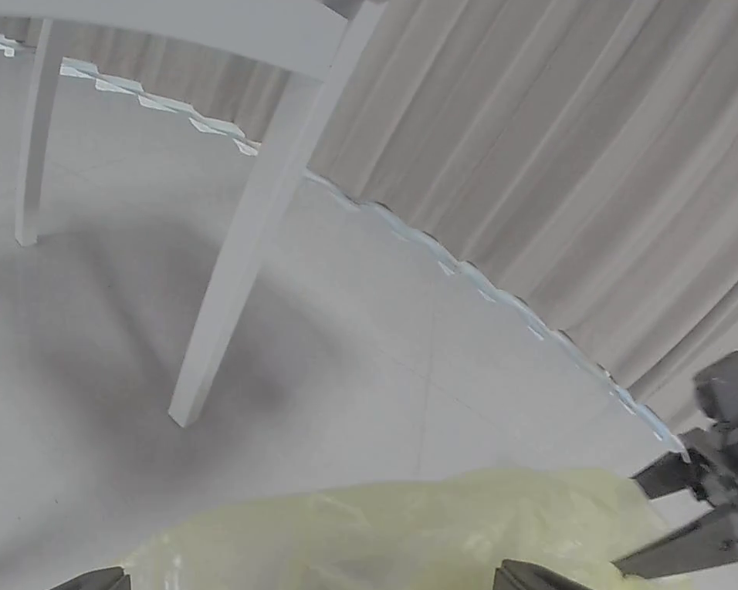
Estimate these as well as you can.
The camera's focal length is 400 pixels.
camera to pixel [621, 161] longer than camera to pixel [357, 452]? Return a boolean.

true

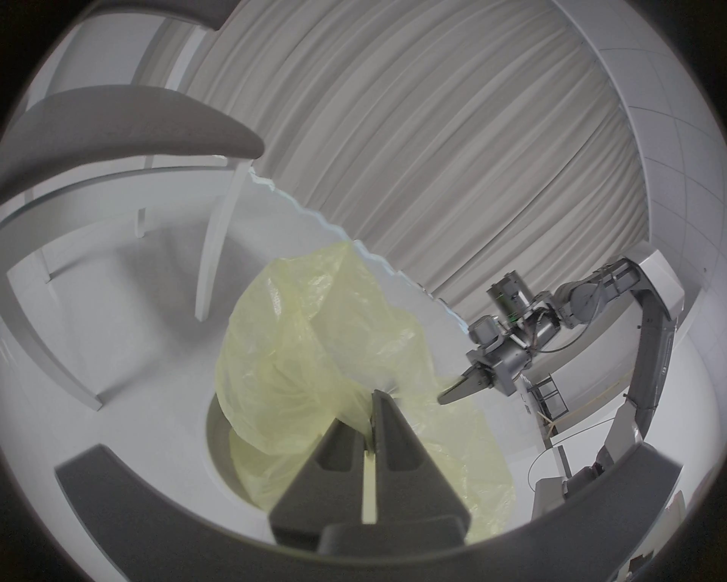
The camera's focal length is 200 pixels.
camera to pixel [387, 174] longer than camera to pixel [426, 258]? Return a boolean.

false

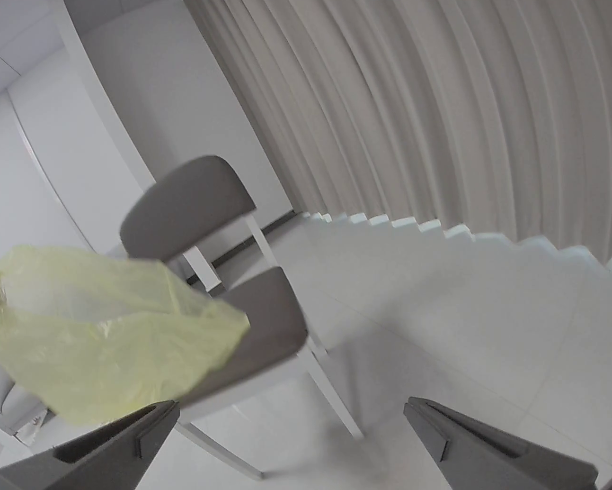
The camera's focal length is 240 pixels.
camera to pixel [433, 386] longer than camera to pixel [341, 104]? Return a boolean.

false

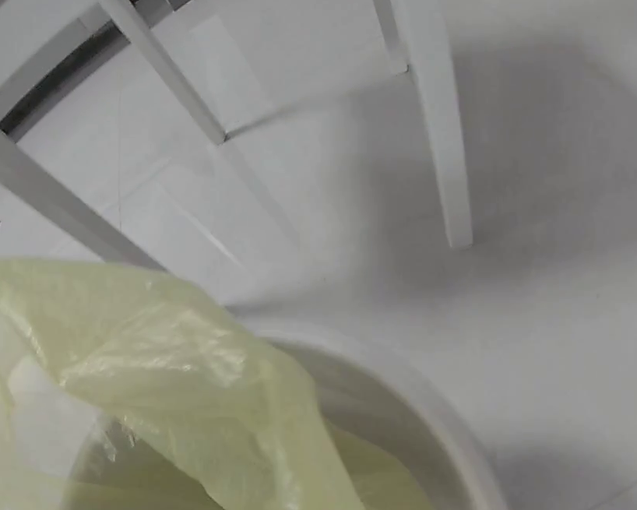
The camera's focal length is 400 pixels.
camera to pixel [244, 230] longer than camera to pixel [103, 133]? Return a boolean.

false

